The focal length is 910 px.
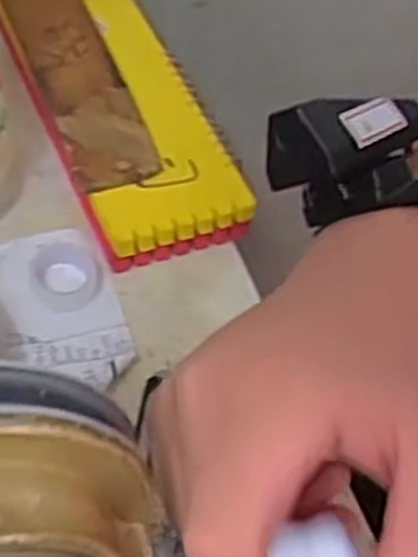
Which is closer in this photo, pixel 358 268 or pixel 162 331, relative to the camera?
pixel 358 268

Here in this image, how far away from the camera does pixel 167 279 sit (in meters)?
0.475

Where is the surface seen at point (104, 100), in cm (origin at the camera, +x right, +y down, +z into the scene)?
(-5.7, -9.6, 50.5)

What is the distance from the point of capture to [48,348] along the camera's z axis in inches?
17.41

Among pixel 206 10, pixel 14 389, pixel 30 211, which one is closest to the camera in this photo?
pixel 14 389

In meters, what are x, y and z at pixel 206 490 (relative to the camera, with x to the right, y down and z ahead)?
(0.000, 0.056, 0.234)

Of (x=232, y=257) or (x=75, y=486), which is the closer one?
(x=75, y=486)

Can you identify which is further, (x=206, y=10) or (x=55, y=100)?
(x=206, y=10)

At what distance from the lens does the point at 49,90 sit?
0.510 m

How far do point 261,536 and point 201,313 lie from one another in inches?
9.60

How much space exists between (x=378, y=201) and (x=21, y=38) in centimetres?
26.4

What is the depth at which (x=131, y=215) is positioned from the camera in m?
0.469

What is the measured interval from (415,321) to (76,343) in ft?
0.671

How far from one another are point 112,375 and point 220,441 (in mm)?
191

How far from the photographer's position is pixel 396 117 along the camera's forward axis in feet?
1.187

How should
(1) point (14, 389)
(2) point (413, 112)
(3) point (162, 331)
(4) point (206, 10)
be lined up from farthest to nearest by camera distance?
(4) point (206, 10), (3) point (162, 331), (2) point (413, 112), (1) point (14, 389)

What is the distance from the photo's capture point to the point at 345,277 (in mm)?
309

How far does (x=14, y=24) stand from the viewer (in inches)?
20.74

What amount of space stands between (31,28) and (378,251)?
0.968ft

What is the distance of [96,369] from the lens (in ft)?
1.419

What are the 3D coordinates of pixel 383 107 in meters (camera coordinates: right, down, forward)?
(0.067, -0.065, 0.360)

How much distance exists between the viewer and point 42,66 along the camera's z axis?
519mm

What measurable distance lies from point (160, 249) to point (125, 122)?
73 millimetres
